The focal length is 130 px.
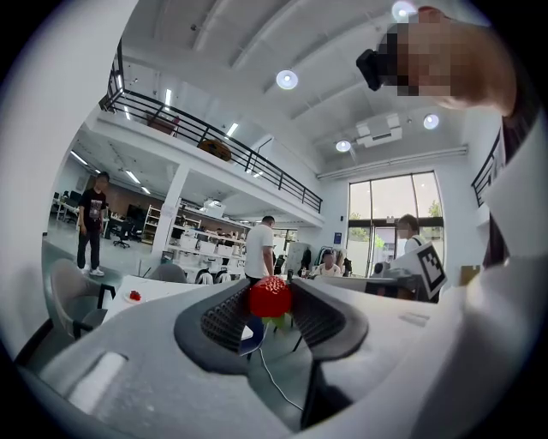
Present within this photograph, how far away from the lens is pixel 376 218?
13.841ft

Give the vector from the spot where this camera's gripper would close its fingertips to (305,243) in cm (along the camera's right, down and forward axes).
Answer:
(153.4, 113.0, 575.0)

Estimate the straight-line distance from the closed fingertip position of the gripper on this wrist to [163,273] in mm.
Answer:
1494

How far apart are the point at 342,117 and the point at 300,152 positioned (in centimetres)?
217.6

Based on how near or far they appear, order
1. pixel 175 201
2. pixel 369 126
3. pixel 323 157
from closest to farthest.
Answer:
pixel 175 201 → pixel 369 126 → pixel 323 157

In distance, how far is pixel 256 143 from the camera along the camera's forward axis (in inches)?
203.57

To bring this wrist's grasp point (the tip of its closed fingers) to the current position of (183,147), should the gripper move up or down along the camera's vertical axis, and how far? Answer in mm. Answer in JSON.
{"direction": "up", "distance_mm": 1506}

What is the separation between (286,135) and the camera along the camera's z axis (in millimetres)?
4579

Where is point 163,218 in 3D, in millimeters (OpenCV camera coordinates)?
(-2020, 9, 2006)

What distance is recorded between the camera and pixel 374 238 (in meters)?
4.025

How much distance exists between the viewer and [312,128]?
450.3cm

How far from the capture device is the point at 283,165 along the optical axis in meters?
4.700

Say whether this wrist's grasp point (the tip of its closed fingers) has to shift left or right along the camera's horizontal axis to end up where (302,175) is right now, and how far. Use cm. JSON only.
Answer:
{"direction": "right", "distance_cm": 131.3}

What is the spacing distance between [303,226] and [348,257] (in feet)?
8.138

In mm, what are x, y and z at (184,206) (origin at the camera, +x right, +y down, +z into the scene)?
(-1783, -235, 2338)

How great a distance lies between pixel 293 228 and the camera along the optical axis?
647.1cm

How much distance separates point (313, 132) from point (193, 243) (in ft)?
18.959

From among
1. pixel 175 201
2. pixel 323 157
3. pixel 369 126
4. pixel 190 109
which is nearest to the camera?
pixel 175 201

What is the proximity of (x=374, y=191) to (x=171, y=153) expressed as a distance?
6788mm

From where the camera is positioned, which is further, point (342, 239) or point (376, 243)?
point (342, 239)

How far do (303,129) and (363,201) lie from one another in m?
3.939

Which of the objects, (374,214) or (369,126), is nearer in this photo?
(369,126)

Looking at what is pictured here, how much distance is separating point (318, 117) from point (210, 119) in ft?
14.353

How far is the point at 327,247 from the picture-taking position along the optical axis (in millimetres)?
4963

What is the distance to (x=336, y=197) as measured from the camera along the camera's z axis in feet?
18.151

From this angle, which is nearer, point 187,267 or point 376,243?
point 187,267

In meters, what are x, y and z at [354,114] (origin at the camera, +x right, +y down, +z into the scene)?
(2.930, -3.662, 3.387)
